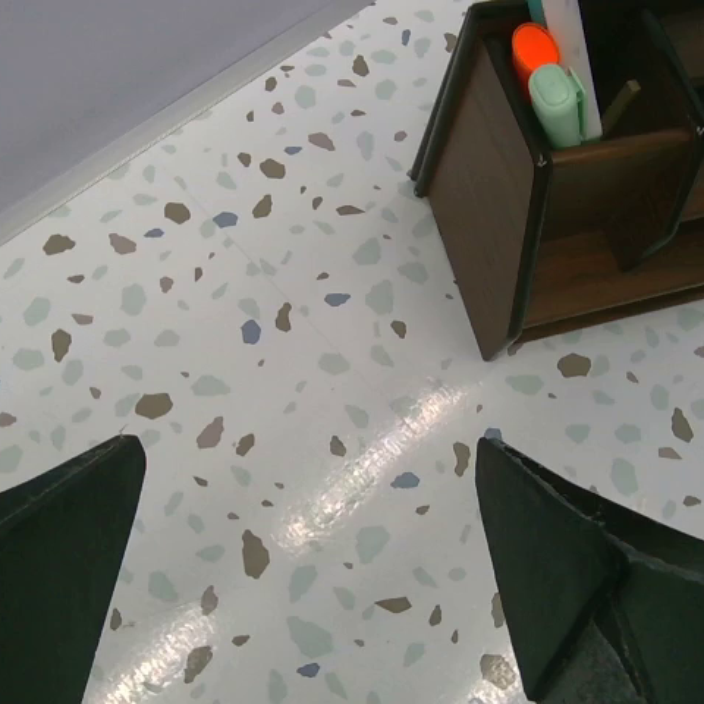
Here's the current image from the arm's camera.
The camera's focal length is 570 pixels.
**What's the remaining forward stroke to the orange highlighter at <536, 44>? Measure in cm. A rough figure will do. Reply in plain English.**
To be level with the orange highlighter at <536, 44>, the gripper must still advance 17 cm.

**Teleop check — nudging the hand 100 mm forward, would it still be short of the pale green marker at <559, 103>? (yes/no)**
Yes

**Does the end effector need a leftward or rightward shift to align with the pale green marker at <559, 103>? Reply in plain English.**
The pale green marker at <559, 103> is positioned to the gripper's right.

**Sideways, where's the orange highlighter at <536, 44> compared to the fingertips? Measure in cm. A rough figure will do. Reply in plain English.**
Seen from the wrist camera, the orange highlighter at <536, 44> is offset from the fingertips by 9 cm to the right.

